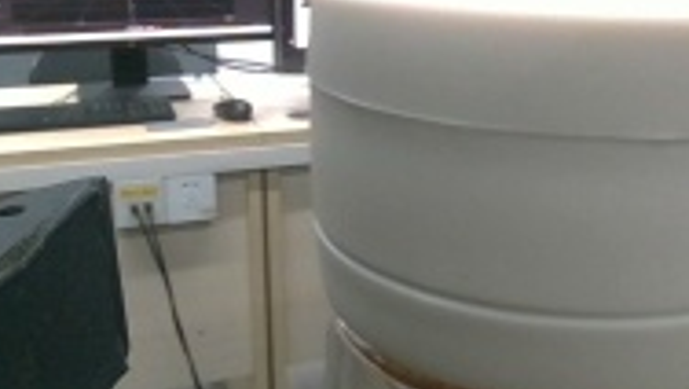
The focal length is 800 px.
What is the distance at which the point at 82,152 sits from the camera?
53.16 inches

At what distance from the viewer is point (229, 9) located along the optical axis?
1.694m

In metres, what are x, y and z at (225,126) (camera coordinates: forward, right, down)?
(1.484, -0.213, -0.125)

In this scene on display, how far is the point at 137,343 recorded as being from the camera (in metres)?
1.489

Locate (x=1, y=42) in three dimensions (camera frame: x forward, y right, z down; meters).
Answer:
(1.576, -0.648, -0.292)

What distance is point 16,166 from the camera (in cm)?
131.3

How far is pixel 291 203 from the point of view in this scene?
1.503 meters

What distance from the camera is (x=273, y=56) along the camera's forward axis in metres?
1.804

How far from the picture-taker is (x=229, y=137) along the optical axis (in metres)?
1.437

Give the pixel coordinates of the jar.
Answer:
(577, 262)

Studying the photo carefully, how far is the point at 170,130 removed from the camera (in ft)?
4.740
